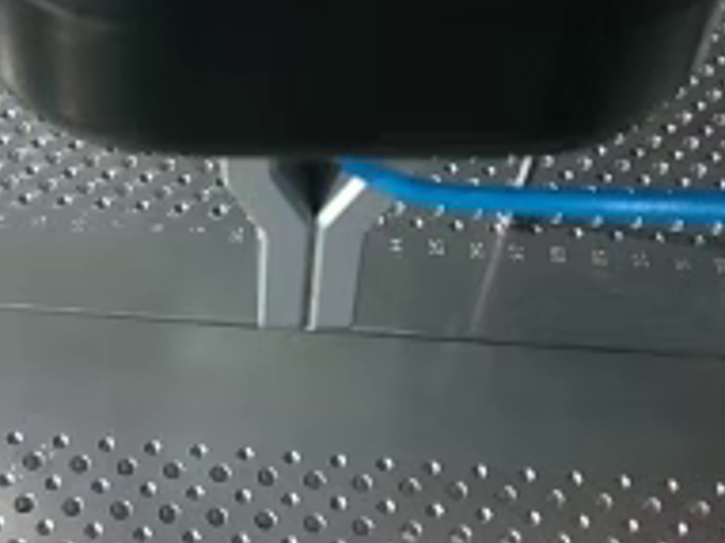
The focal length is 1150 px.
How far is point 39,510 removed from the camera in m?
0.47

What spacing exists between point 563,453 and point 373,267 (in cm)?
12.6

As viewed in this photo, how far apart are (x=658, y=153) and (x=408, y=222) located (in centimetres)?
14.8

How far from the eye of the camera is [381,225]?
0.59 m

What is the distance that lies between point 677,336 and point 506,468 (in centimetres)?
11.6

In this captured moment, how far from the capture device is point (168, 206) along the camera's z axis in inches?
22.80

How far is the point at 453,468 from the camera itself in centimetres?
50.5

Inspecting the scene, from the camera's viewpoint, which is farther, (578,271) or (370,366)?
(578,271)

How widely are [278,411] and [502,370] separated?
0.348 ft

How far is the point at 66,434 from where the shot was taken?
490 mm

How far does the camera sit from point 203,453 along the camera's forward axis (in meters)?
0.49

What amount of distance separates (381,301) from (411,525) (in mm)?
115

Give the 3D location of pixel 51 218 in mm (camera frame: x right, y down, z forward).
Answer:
(-156, -27, 565)

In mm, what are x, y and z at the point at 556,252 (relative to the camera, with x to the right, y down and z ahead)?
(95, -10, 589)

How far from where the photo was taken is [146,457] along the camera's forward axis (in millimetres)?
488

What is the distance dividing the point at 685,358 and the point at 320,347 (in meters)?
0.17

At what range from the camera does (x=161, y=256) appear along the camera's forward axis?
558 mm

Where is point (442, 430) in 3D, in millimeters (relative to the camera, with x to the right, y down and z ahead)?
(34, 70, 516)

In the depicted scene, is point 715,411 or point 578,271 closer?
point 715,411

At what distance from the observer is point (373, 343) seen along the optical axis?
1.775ft
